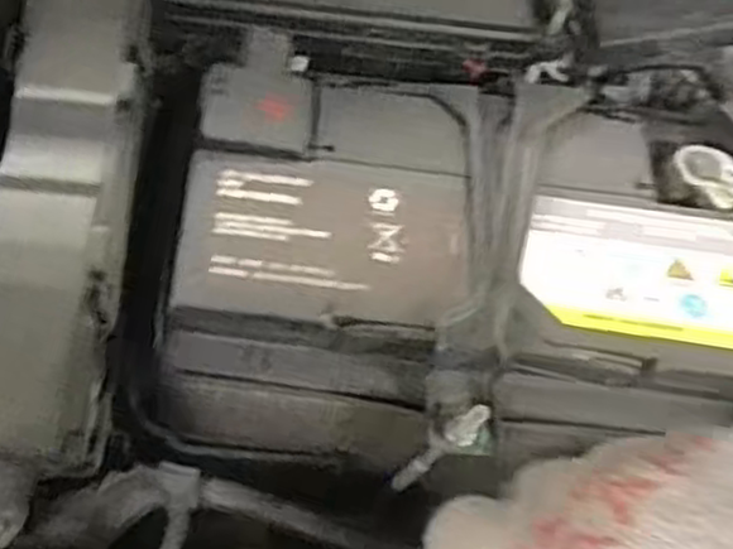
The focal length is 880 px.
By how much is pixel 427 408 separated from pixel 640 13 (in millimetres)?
253

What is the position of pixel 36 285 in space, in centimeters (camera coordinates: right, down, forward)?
(-12.8, 0.5, 32.4)

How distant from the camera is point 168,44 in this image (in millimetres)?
466

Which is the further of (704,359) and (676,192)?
(676,192)

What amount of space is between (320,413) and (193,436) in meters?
0.060

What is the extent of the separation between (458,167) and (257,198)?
98 mm

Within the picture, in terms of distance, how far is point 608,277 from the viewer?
41.9 centimetres

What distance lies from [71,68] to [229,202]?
0.322ft

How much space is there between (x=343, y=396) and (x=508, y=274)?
3.53 inches

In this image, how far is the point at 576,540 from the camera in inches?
8.57

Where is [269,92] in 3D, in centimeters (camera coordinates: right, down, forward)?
(-4.8, -8.9, 42.4)

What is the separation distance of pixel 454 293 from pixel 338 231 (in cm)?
5.6

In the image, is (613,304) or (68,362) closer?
(68,362)

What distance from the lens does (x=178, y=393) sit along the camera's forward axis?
0.381 metres

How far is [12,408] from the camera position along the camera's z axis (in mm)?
312

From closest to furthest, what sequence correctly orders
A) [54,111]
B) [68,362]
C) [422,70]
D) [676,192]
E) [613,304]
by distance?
[68,362]
[54,111]
[613,304]
[676,192]
[422,70]

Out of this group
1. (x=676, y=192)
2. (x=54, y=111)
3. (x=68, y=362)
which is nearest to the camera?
(x=68, y=362)

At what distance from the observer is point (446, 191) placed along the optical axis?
0.422 m

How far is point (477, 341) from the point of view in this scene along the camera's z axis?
38.7 centimetres

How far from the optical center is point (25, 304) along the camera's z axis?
0.322 m

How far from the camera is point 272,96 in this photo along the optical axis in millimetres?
423

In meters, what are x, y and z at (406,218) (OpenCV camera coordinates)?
(0.015, -0.026, 0.411)
